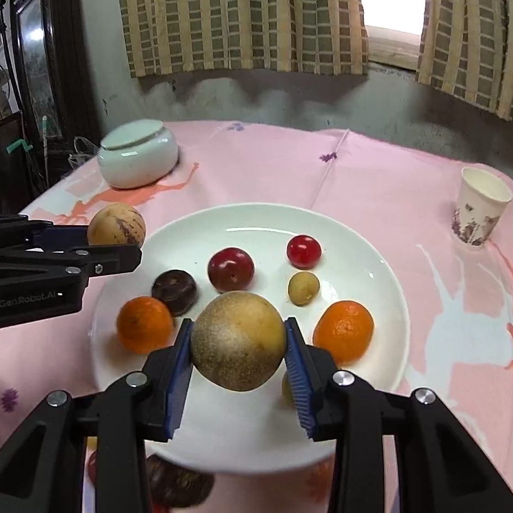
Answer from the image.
If someone blew on the dark brown fruit located at x=175, y=287 from the side facing the middle of the photo, which way would it drift in the image, left or right?
left

Camera's view: is leftward or rightward the way to push the dark brown fruit located at x=175, y=287 so it ends up touching the red cherry tomato located at x=304, y=251?
rightward

Moving at the same steady speed straight from the camera, which could the gripper reach first, the tan fruit located at x=238, y=335 or the dark brown fruit located at x=175, y=287?
the tan fruit

